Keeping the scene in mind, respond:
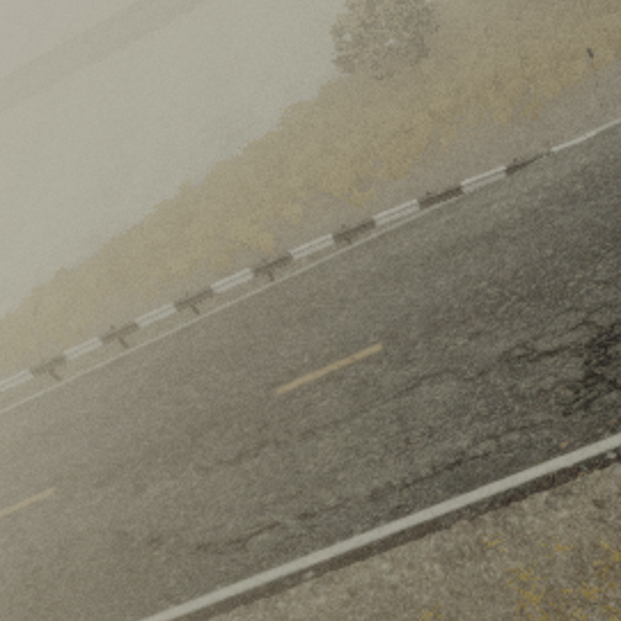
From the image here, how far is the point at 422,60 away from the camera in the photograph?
22.5 meters

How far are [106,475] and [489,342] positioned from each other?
7.88 metres

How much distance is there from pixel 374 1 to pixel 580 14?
18.1 feet

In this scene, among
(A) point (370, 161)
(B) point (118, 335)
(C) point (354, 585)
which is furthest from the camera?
(A) point (370, 161)

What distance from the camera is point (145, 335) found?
717 inches

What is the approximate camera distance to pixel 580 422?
11.6 m

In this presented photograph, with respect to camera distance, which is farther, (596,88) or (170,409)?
(596,88)

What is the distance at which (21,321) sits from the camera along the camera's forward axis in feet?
68.8

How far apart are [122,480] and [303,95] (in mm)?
15986

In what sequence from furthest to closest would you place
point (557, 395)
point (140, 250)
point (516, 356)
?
point (140, 250)
point (516, 356)
point (557, 395)

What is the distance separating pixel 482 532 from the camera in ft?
36.5

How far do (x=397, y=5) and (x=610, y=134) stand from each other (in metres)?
8.20

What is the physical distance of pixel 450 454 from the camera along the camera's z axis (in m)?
12.0

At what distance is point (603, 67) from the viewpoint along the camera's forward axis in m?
18.4

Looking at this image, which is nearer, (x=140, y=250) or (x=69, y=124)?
(x=140, y=250)

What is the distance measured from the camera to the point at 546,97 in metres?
18.5

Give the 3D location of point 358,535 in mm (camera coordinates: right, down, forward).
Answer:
(670, 3434, 11690)

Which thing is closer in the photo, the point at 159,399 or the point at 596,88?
the point at 159,399

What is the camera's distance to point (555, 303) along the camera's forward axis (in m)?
13.3

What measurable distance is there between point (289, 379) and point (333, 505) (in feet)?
10.1

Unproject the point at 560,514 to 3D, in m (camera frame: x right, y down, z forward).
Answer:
(3.41, 2.81, 10.90)

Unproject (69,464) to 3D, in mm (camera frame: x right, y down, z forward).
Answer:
(-5209, 3262, 15400)

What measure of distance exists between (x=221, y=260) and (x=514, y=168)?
23.9 feet
